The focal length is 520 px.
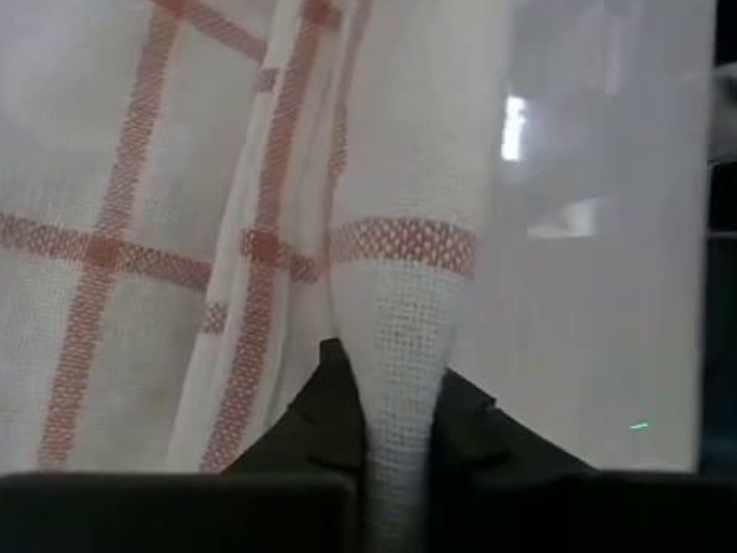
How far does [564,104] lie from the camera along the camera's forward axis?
232 millimetres

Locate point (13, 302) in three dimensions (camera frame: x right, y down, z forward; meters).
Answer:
(-0.078, 0.006, 0.108)

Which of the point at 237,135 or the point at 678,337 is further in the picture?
the point at 678,337

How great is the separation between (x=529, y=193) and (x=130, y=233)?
0.156m

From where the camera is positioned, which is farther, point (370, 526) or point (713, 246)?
point (713, 246)

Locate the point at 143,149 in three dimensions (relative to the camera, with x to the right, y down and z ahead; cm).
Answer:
(-5.6, -3.2, 12.5)

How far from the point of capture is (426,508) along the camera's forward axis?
76mm

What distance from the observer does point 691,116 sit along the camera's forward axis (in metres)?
0.299

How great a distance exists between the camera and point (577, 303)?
23.2 cm

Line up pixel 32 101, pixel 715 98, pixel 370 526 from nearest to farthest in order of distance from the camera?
pixel 370 526, pixel 32 101, pixel 715 98

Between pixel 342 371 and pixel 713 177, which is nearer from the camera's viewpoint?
pixel 342 371

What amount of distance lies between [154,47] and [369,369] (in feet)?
0.331

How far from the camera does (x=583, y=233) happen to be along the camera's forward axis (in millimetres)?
236

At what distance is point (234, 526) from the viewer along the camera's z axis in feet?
0.114

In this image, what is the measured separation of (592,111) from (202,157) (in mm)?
186

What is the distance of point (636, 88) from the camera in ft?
0.876

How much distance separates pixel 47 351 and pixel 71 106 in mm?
57

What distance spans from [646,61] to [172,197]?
0.833 feet

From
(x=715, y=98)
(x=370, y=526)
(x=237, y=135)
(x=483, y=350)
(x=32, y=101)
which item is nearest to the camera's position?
(x=370, y=526)

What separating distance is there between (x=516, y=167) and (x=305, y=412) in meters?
0.166

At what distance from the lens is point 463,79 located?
10.3 cm

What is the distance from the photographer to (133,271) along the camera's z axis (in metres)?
0.122

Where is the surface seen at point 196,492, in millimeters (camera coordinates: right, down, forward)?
(-12, 15, 34)
